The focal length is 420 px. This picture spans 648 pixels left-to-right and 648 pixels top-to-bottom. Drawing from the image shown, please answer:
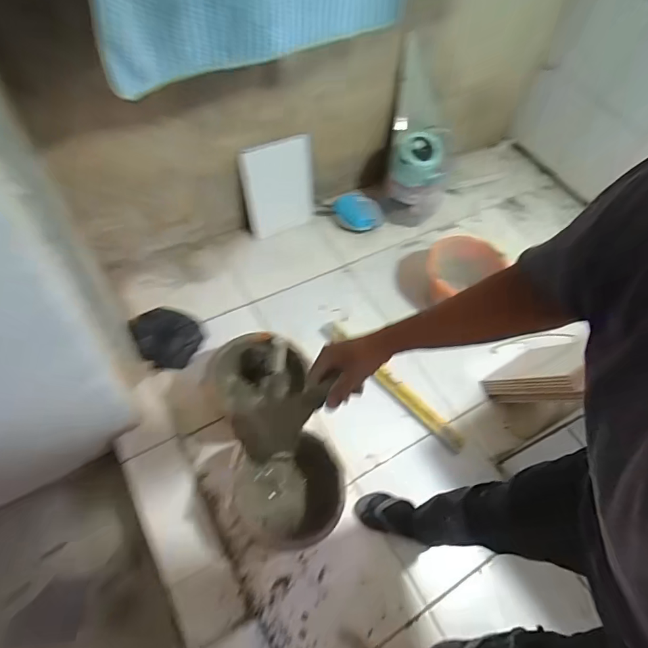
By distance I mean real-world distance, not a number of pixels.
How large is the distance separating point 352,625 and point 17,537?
87.8 cm

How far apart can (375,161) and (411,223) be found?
41.2 centimetres

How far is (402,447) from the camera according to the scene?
129.6cm

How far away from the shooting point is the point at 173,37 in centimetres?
79.2

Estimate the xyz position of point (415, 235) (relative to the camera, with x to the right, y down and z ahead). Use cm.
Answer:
(39.8, -38.6, 181.5)

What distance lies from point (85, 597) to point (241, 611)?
1.314 ft

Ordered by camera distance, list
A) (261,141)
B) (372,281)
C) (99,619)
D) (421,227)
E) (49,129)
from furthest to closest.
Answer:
(421,227) > (372,281) > (261,141) > (49,129) > (99,619)

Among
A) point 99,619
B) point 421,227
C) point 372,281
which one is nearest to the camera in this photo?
point 99,619

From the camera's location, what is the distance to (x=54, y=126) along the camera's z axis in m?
1.18

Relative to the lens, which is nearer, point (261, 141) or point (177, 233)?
point (261, 141)

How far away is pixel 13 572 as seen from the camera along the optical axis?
1.03 m

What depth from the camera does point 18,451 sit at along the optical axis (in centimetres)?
111.1

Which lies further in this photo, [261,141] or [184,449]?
[261,141]

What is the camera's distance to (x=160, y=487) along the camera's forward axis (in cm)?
118.2

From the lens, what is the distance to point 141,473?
3.921 feet

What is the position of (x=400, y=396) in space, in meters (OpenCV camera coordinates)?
(0.257, 0.246, 1.415)

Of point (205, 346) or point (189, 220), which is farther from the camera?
point (189, 220)

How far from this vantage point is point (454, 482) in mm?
1270

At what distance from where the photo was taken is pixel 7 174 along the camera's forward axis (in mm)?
731

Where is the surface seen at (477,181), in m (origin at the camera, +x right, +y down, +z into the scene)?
(0.748, -0.692, 2.033)

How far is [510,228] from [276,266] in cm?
113.1

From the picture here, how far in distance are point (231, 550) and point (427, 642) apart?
53.5cm

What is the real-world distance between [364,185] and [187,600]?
1.88 meters
